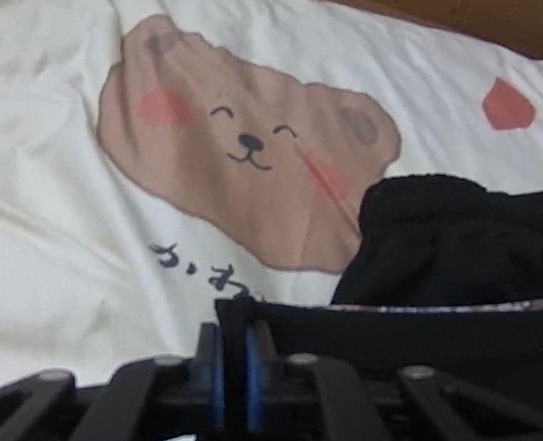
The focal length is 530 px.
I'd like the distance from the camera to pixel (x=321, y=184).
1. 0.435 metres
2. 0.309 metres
2
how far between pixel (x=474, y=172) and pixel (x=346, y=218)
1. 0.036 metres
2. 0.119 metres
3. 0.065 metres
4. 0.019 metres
2
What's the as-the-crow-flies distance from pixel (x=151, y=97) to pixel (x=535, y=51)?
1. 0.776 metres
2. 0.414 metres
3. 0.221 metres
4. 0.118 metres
2
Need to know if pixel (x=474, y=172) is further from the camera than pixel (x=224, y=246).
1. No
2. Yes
2
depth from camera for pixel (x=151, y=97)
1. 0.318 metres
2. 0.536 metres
1
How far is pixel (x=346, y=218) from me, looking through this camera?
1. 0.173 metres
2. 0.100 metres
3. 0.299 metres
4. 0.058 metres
3
